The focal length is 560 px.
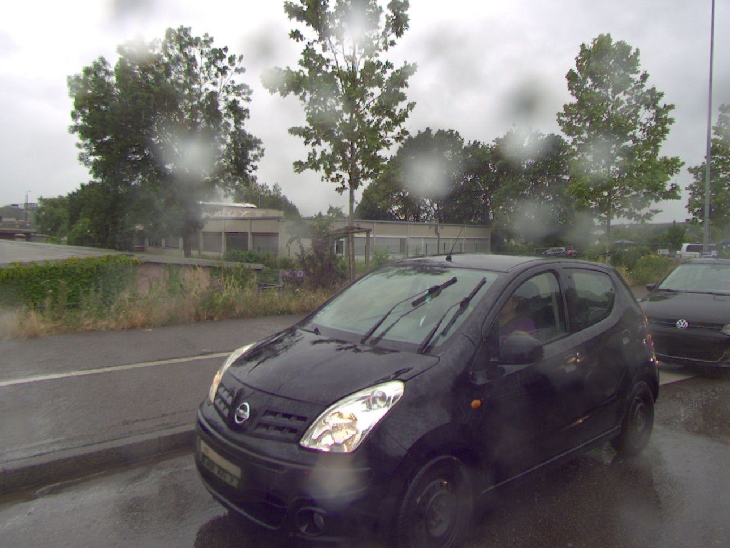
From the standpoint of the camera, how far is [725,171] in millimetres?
29656

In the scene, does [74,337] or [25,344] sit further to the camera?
[74,337]

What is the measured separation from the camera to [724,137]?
94.2ft

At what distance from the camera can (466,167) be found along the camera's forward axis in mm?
70631

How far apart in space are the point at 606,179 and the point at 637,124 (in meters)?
2.93

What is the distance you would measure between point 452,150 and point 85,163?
4998 centimetres

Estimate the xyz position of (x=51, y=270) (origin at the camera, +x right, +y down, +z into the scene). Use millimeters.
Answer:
(-10034, -87, 17482)

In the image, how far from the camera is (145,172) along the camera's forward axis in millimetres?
32175

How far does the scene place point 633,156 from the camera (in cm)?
2086

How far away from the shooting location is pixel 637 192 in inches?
811

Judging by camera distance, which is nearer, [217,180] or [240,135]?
[240,135]

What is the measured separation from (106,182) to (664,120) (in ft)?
91.2

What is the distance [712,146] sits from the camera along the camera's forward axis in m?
28.5

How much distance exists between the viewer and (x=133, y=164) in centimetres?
3329

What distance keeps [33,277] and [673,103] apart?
2193 cm

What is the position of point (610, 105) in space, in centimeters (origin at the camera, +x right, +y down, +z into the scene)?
(909, -603, 2103)

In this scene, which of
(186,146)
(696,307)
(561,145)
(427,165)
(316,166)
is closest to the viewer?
(696,307)

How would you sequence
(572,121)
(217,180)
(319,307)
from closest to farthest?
(319,307) → (572,121) → (217,180)

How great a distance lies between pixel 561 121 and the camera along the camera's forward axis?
20.8 m

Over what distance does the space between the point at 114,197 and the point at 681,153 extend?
92.4 ft

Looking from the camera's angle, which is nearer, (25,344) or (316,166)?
(25,344)

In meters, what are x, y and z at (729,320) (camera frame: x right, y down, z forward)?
(4.28, 0.51, 6.88)

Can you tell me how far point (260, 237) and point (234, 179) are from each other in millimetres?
8964
